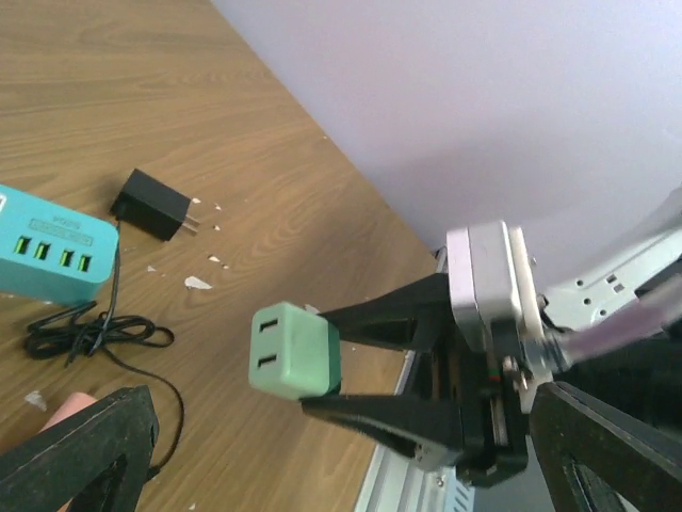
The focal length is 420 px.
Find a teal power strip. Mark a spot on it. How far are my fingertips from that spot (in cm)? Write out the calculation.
Where the fingertips would meet: pixel (342, 410), depth ≈ 9.5 cm
Teal power strip: pixel (58, 251), depth ≈ 23.9 cm
Ahead = object depth - fingertip depth = 23.9 - 9.5 = 14.4 cm
Right of the fingertips ≈ -16.3 cm
Down from the fingertips ≈ -4.0 cm
Straight-line distance = √(ahead² + right² + down²) = √(14.4² + (-16.3)² + (-4.0)²) = 22.1 cm
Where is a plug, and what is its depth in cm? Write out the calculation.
Position in the image: (147, 203)
Edge pixels: (146, 231), (171, 189)
Size in pixels = √((171 - 146)² + (231 - 189)²) = 49 px
Physical size ≈ 3.9 cm
Distance from the camera = focal length × physical size / size in pixels = 420 × 3.9 / 49 = 33.4 cm
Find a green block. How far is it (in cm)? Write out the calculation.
Position in the image: (294, 360)
Edge pixels: (293, 399), (298, 309)
Size in pixels = √((298 - 293)² + (399 - 309)²) = 90 px
Physical size ≈ 4.5 cm
Distance from the camera = focal length × physical size / size in pixels = 420 × 4.5 / 90 = 21.0 cm
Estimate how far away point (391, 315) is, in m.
0.228
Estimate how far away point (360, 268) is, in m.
0.523
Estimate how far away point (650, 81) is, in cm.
54.0
